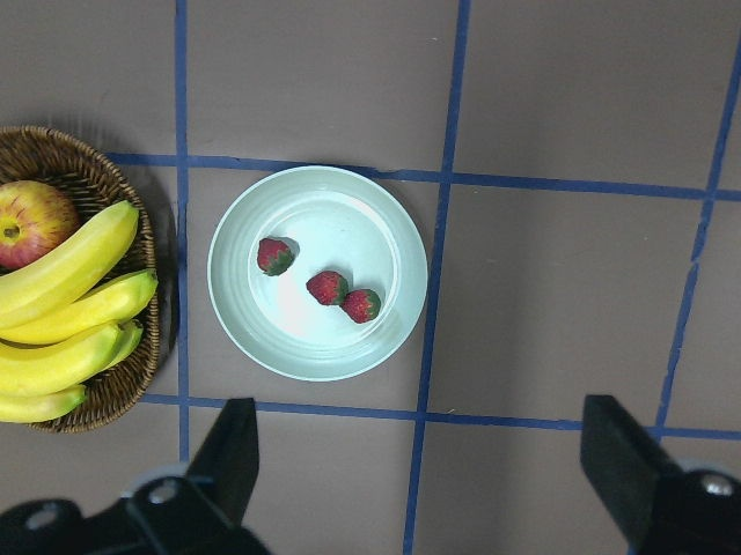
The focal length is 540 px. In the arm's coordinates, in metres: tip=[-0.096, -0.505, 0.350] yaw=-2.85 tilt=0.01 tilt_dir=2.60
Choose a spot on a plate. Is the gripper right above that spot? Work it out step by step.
Plate: at (243, 324)
Going straight down, the gripper lands at: (398, 240)
Gap right in the picture: about -0.145 m
Gap up in the picture: about -0.075 m
Picture right, in the arm's axes = (cos(yaw), sin(yaw)) = (cos(-2.85), sin(-2.85)) = (-0.958, -0.287)
Picture up, in the arm's axes = (-sin(yaw), cos(yaw)) = (0.287, -0.958)
Move = gap right * picture right + gap up * picture up = -0.145 * (-0.958, -0.287) + (-0.075) * (0.287, -0.958) = (0.117, 0.113) m
Target = tip + move = (-0.096, -0.505) + (0.117, 0.113) = (0.021, -0.392) m
Distance to move = sqrt(0.117^2 + 0.113^2) = 0.163 m
Lined up (within 0.02 m)? 0.163 >= 0.02, so no
